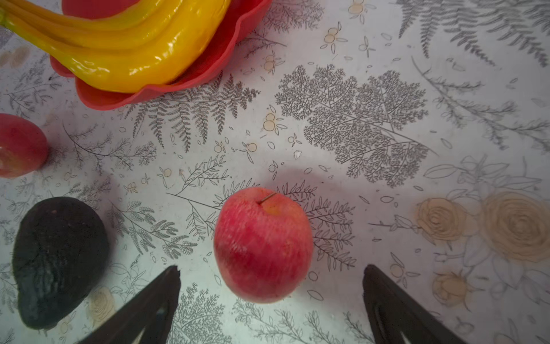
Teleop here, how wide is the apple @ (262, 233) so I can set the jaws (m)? 0.059 m, roughly.
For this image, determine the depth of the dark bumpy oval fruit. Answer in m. It's roughly 0.147 m from the lens.
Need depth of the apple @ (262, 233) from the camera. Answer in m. About 0.105 m.
